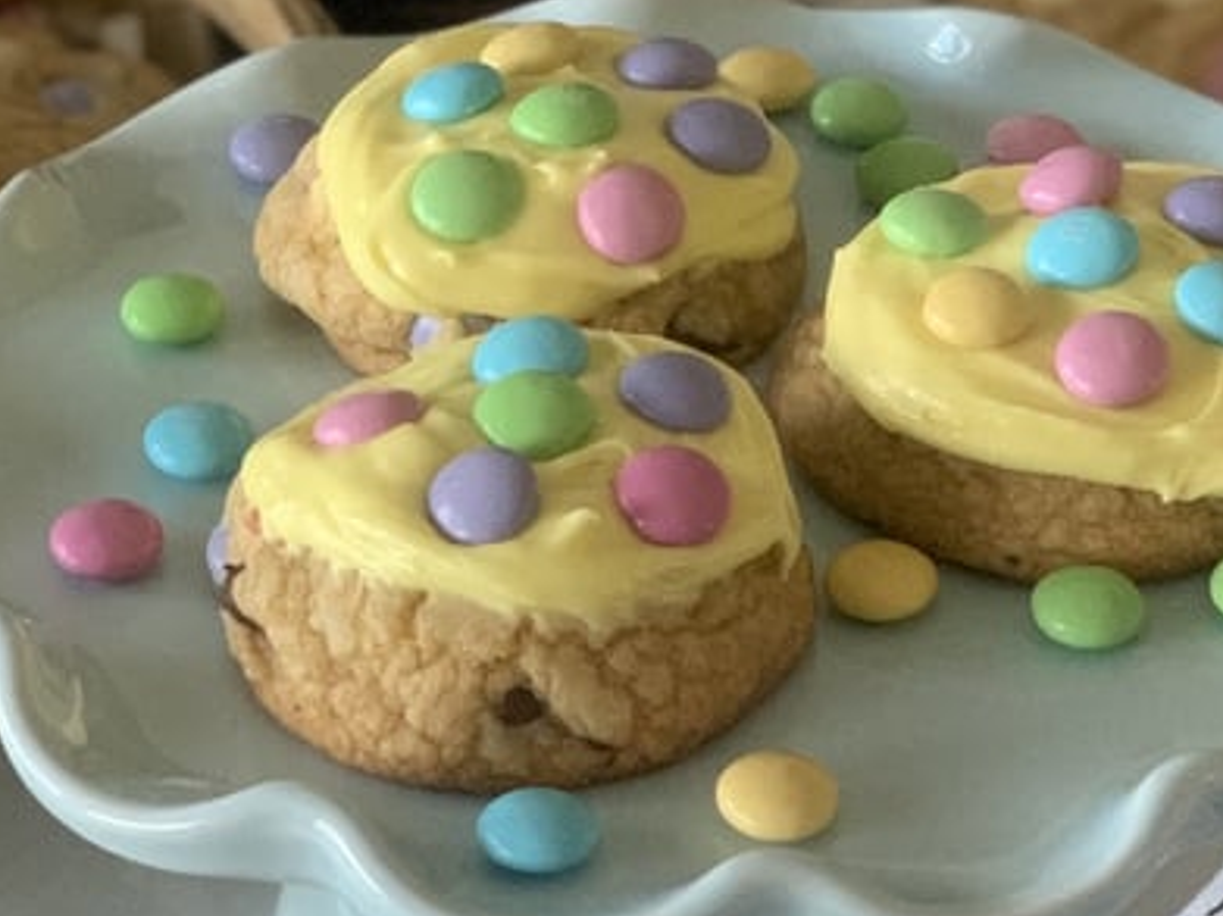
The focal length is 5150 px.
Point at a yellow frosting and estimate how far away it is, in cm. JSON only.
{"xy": [570, 495], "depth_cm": 60.1}
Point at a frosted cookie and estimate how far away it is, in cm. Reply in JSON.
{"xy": [1077, 370], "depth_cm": 62.1}
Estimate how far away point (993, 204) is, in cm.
64.9
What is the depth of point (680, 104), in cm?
66.1
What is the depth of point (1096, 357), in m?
0.621
